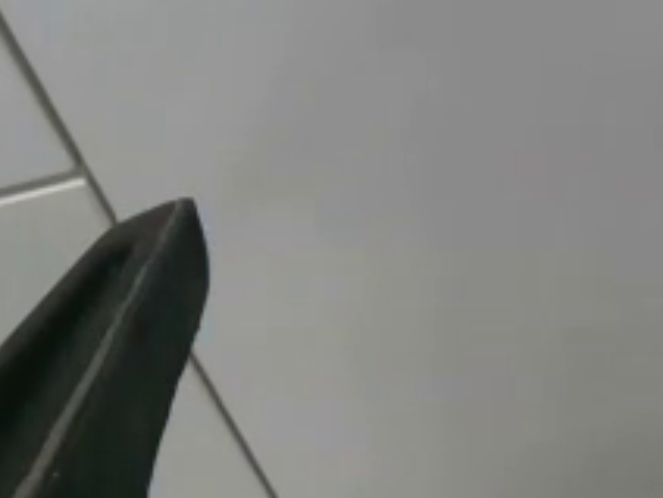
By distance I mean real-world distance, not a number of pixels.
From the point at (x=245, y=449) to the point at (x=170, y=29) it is seventeen centimetres.
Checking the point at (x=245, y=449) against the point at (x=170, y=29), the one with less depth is the point at (x=170, y=29).
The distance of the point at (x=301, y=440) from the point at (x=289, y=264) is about nine centimetres.
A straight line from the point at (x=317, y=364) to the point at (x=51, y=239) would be nine centimetres long.
